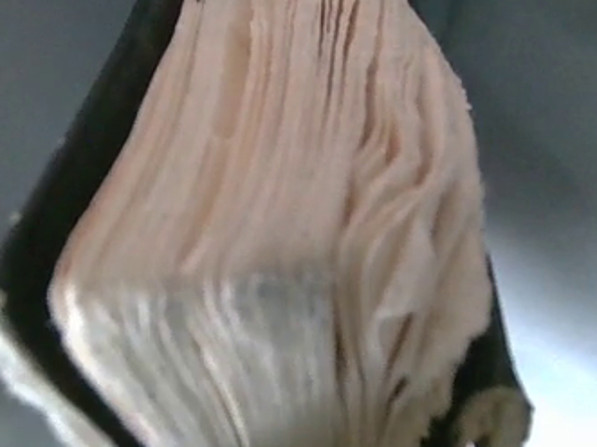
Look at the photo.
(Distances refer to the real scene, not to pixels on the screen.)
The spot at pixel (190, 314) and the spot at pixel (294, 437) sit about 13 mm from each other.
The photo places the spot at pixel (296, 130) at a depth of 60 mm.
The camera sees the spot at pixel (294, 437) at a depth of 55 mm.
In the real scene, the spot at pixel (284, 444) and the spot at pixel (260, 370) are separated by 7 mm, point to point.
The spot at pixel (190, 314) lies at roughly 51 mm from the camera.
